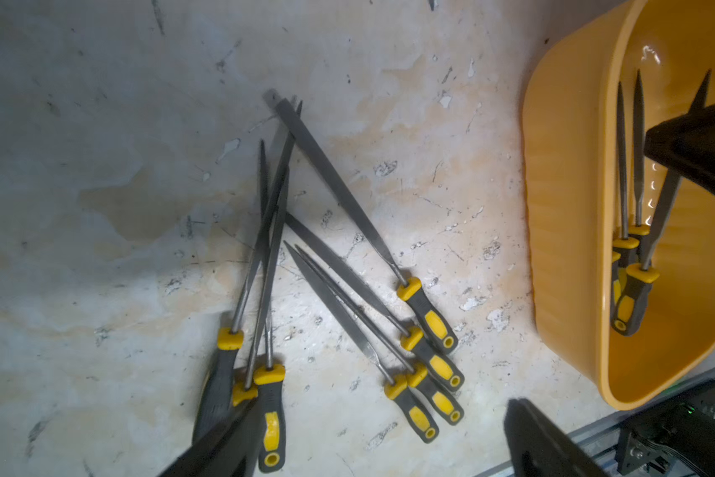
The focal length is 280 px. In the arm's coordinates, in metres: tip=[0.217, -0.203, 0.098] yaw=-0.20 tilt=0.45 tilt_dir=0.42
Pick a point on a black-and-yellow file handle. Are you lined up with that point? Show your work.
Black-and-yellow file handle: at (421, 420)
Spot straight below the gripper: (340, 311)
Offset right in the picture ≈ 0.054 m
Offset up in the picture ≈ -0.085 m
Picture right, in the arm's axes = (cos(yaw), sin(yaw)) = (cos(-0.20), sin(-0.20)) = (0.980, -0.199)
Picture up, in the arm's axes = (-sin(yaw), cos(yaw)) = (0.199, 0.980)
Move = offset right * picture right + offset up * picture up = 0.054 * (0.980, -0.199) + (-0.085) * (0.199, 0.980) = (0.036, -0.094) m
Goal = tip + move = (0.217, -0.203) + (0.036, -0.094) = (0.253, -0.297) m
Distance to move = sqrt(0.036^2 + (-0.094)^2) = 0.101 m
Lined up (within 0.02 m)? 0.101 >= 0.02, so no
